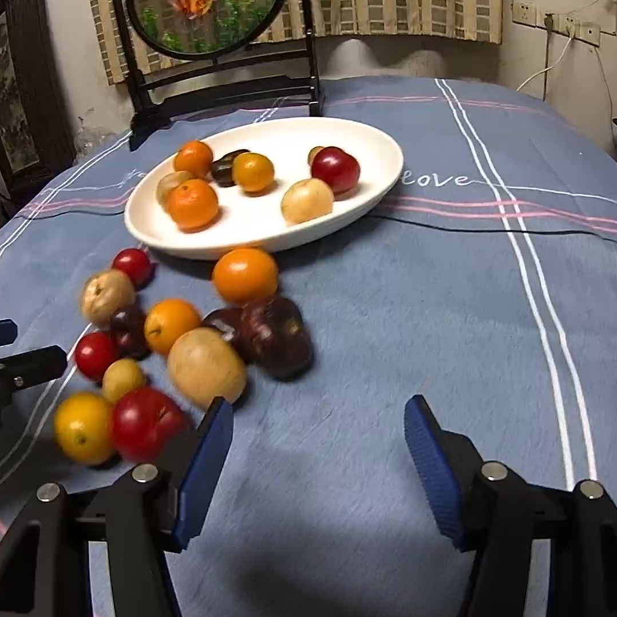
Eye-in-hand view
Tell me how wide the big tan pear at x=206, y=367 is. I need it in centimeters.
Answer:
4.0cm.
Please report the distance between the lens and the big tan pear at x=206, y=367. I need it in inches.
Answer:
5.9in.
